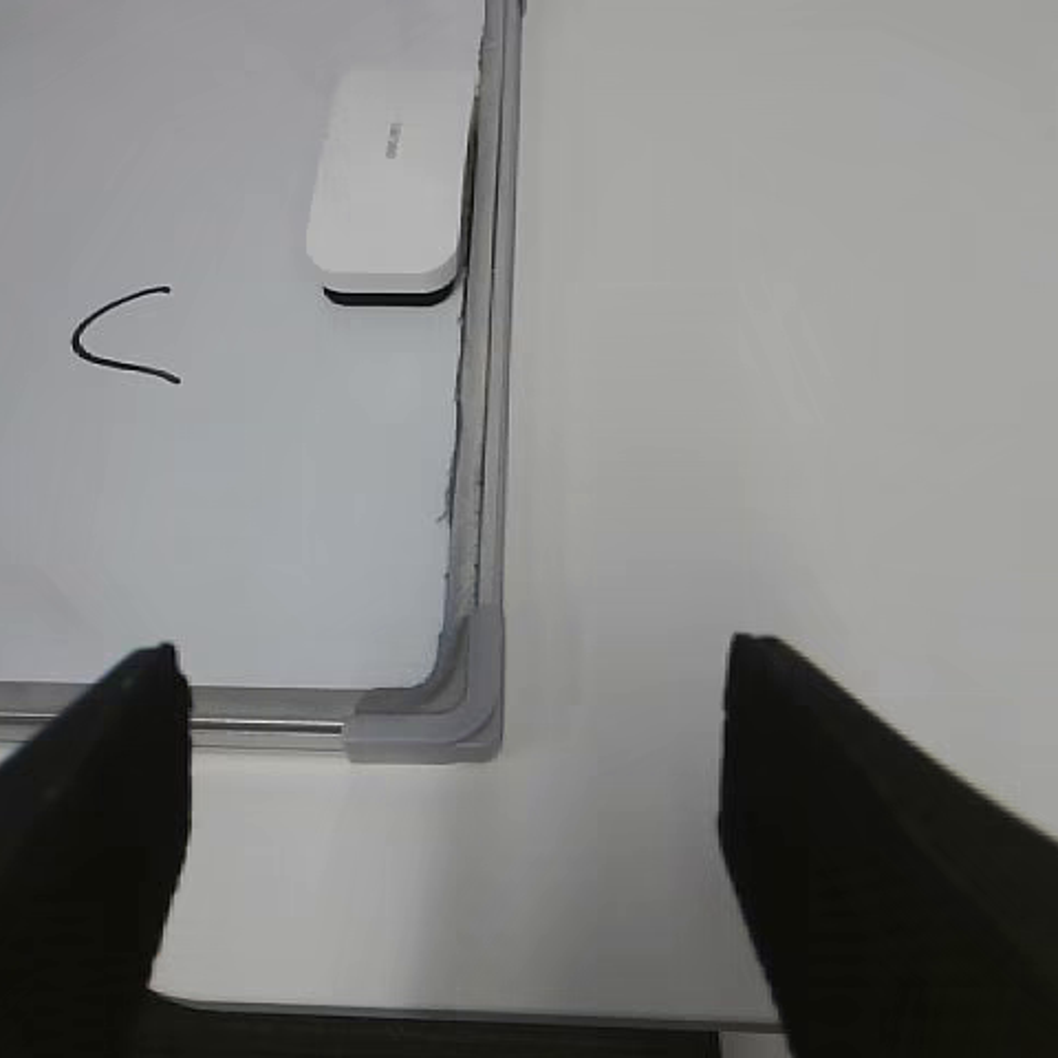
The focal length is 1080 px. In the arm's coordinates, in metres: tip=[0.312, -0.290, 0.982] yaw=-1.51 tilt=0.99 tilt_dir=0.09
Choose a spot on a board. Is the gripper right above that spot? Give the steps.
Board: pixel (281, 486)
Where the gripper would land: (477, 990)
Offset right in the picture: about -0.069 m
Offset up in the picture: about 0.172 m
Picture right, in the arm's axes = (cos(yaw), sin(yaw)) = (cos(-1.51), sin(-1.51)) = (0.061, -0.998)
Picture up, in the arm's axes = (-sin(yaw), cos(yaw)) = (0.998, 0.061)
Move = offset right * picture right + offset up * picture up = -0.069 * (0.061, -0.998) + 0.172 * (0.998, 0.061) = (0.167, 0.079) m
Target = tip + move = (0.312, -0.290) + (0.167, 0.079) = (0.479, -0.211) m
Length of the move = sqrt(0.167^2 + 0.079^2) = 0.185 m
Lined up (within 0.02 m)? 0.185 >= 0.02, so no
